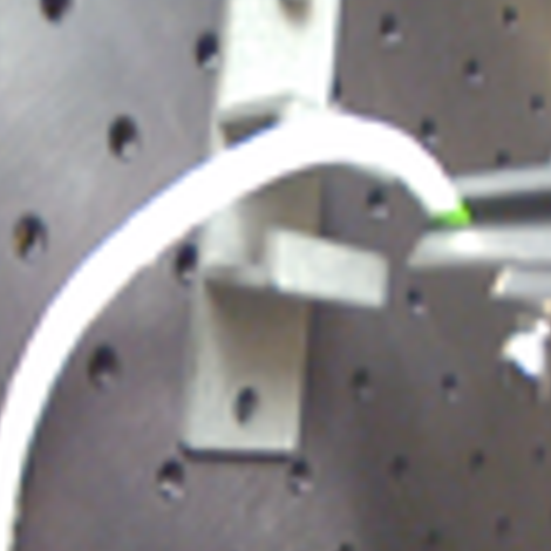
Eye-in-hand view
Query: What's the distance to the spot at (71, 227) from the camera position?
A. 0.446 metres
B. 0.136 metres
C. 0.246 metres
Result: B
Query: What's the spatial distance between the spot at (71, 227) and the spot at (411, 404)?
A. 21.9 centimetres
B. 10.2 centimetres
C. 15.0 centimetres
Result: B
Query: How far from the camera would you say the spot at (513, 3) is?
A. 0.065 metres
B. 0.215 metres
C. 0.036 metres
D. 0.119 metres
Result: B
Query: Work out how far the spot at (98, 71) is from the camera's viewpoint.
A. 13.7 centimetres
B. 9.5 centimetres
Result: A
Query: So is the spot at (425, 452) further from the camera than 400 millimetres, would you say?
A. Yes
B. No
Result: B
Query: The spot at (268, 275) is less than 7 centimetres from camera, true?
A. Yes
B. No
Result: B
